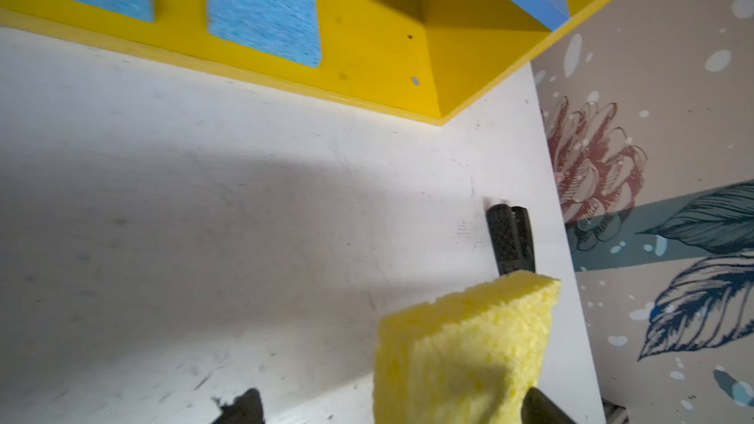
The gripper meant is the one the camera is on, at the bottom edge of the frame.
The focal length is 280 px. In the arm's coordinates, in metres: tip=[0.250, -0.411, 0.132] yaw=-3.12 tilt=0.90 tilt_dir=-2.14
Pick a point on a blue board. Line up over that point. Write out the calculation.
Blue board: at (275, 26)
Where the gripper would land: (287, 359)
Gap right in the image ≈ -0.032 m
Gap up in the image ≈ 0.217 m
Image right, in the arm's axes = (cos(yaw), sin(yaw)) = (cos(-3.12), sin(-3.12)) = (-1.000, -0.022)
Image up, in the arm's axes = (-sin(yaw), cos(yaw)) = (0.022, -1.000)
Move = gap right × image right + gap up × image up = -0.032 × (-1.000, -0.022) + 0.217 × (0.022, -1.000) = (0.037, -0.216) m
Target = tip + move = (0.250, -0.411) + (0.037, -0.216) = (0.287, -0.627) m
Distance to move = √(0.037² + (-0.216)²) = 0.219 m
Lined up already (within 0.02 m)? 0.219 ≥ 0.02, so no
